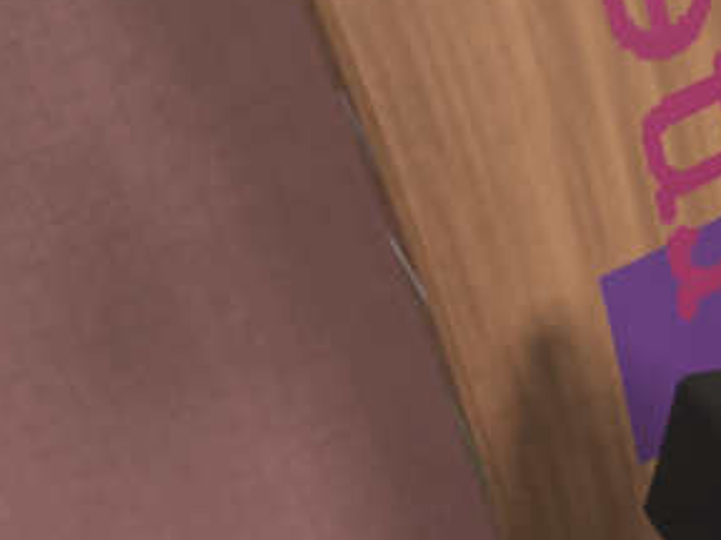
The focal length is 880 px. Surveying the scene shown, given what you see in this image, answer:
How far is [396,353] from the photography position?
102.3 centimetres

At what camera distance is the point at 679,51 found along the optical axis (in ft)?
0.395

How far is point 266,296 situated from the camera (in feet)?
3.167

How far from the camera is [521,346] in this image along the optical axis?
13.4cm
